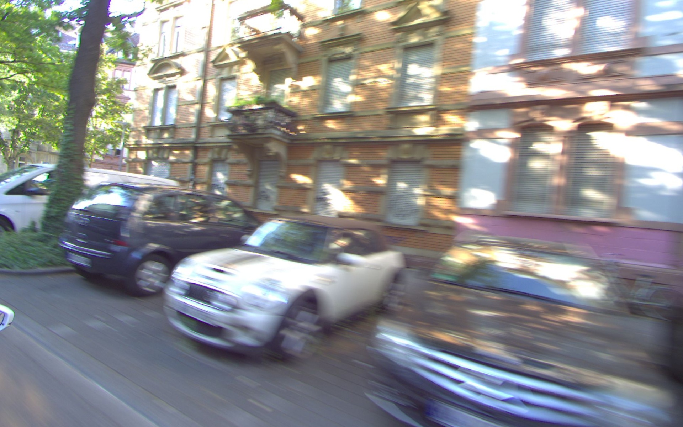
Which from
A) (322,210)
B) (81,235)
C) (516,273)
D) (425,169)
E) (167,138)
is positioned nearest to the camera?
(81,235)

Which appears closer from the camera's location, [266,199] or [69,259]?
[69,259]

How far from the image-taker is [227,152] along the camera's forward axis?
14.7 metres

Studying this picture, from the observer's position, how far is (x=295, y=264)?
395 cm

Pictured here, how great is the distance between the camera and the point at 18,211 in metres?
6.91

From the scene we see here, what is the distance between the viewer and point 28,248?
6.04 m

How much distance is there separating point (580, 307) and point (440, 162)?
7668 mm

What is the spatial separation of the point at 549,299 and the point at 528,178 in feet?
22.6

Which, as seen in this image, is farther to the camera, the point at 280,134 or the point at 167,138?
the point at 167,138

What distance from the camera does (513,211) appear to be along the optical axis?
907cm

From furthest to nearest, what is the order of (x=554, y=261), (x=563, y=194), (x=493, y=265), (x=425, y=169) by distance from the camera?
(x=425, y=169), (x=563, y=194), (x=493, y=265), (x=554, y=261)

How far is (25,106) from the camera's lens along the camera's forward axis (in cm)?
3206

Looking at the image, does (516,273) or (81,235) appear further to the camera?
(516,273)

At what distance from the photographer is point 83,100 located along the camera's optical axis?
21.1 feet

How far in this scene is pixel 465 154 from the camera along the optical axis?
9746mm

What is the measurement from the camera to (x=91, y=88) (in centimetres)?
652

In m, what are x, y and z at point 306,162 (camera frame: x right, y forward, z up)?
(-1.31, 12.44, 2.07)

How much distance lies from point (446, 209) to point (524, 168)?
2195 mm

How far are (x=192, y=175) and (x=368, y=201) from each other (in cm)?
884

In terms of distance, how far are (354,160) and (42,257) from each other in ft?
26.9

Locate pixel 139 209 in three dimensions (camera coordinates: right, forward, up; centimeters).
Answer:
(-287, 496, 18)

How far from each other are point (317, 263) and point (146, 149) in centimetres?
1688

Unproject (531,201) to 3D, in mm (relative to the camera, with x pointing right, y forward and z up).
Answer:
(4756, 8876, 520)
